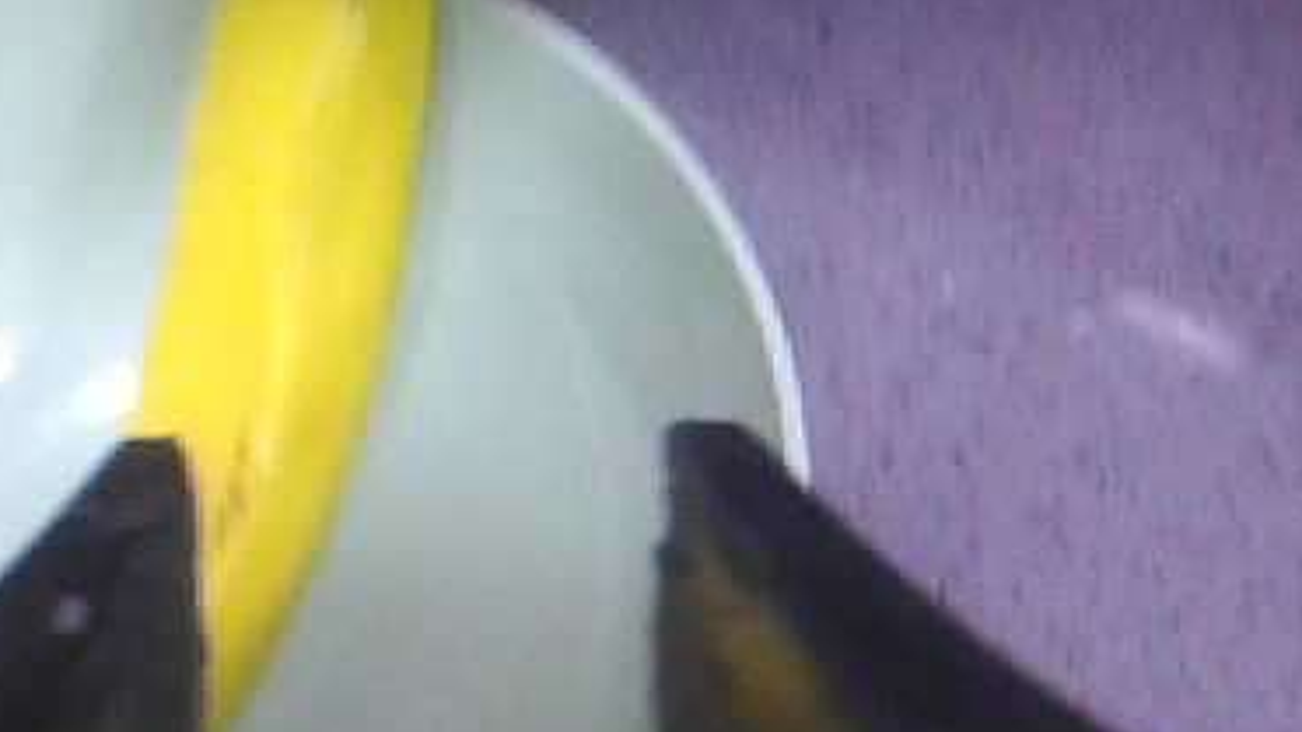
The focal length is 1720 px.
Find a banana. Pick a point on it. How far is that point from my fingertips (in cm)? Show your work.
Where the fingertips would meet: at (419, 634), depth ≈ 11.6 cm
Banana: at (271, 320), depth ≈ 30.2 cm
Forward = object depth − fingertip depth = 30.2 − 11.6 = 18.6 cm
Right of the fingertips ≈ -2.7 cm
Down from the fingertips ≈ -0.2 cm
Total distance = √(forward² + right² + down²) = √(18.6² + (-2.7)² + (-0.2)²) = 18.8 cm
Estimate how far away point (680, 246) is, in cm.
28.9
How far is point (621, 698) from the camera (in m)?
0.286
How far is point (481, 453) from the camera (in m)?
0.331
